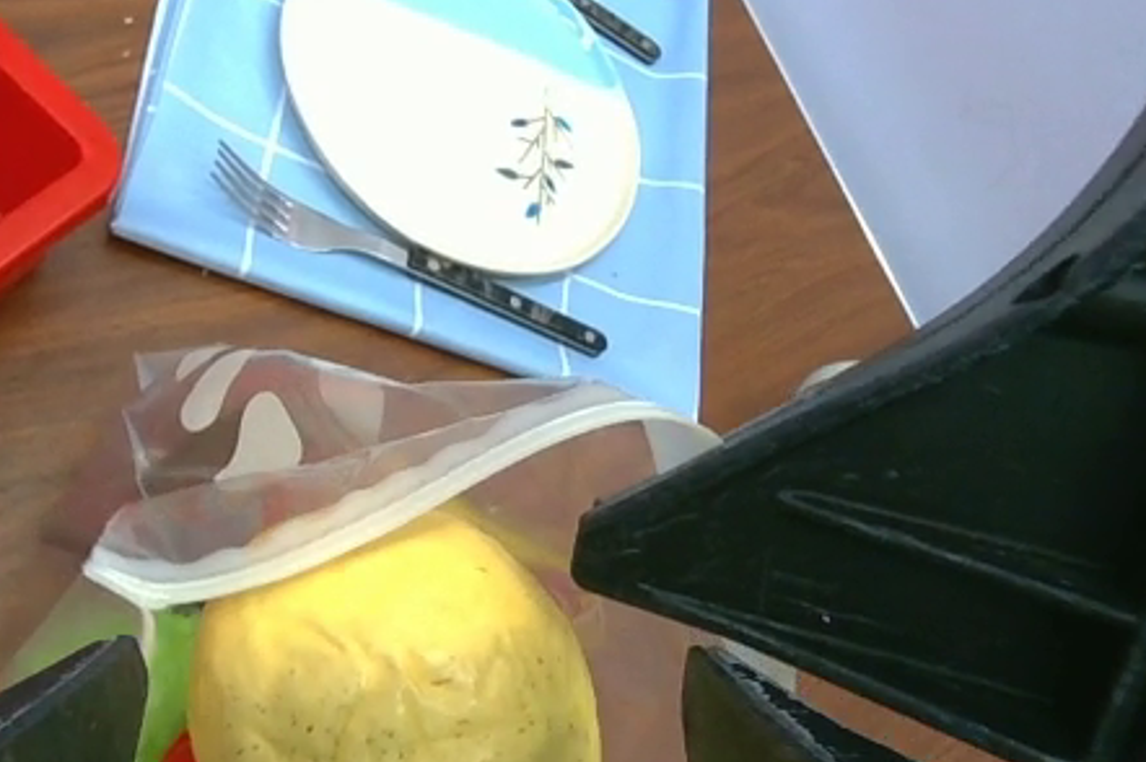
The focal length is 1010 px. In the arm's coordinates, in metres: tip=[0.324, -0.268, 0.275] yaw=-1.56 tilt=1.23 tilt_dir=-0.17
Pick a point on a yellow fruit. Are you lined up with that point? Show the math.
Yellow fruit: at (392, 711)
Where the gripper would land if lowered straight down: (387, 674)
Offset right in the image ≈ 0.001 m
Offset up in the image ≈ -0.006 m
Image right, in the arm's axes = (cos(yaw), sin(yaw)) = (cos(-1.56), sin(-1.56)) = (0.011, -1.000)
Image up, in the arm's axes = (-sin(yaw), cos(yaw)) = (1.000, 0.011)
Move = offset right × image right + offset up × image up = 0.001 × (0.011, -1.000) + (-0.006) × (1.000, 0.011) = (-0.006, -0.001) m
Target = tip + move = (0.324, -0.268) + (-0.006, -0.001) = (0.318, -0.269) m
Distance to move = √((-0.006)² + (-0.001)²) = 0.006 m
Lined up (within 0.02 m)? 0.006 < 0.02, so yes
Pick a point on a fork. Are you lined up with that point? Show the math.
Fork: at (273, 211)
Where the gripper would land if lowered straight down: (387, 674)
Offset right in the image ≈ 0.039 m (measured in the arm's xy plane; from this camera angle, the point appears left of the landing spot)
Offset up in the image ≈ 0.253 m
Image right, in the arm's axes = (cos(yaw), sin(yaw)) = (cos(-1.56), sin(-1.56)) = (0.011, -1.000)
Image up, in the arm's axes = (-sin(yaw), cos(yaw)) = (1.000, 0.011)
Move = offset right × image right + offset up × image up = 0.039 × (0.011, -1.000) + 0.253 × (1.000, 0.011) = (0.253, -0.036) m
Target = tip + move = (0.324, -0.268) + (0.253, -0.036) = (0.577, -0.304) m
Distance to move = √(0.253² + (-0.036)²) = 0.256 m
Lined up (within 0.02 m)? 0.256 ≥ 0.02, so no
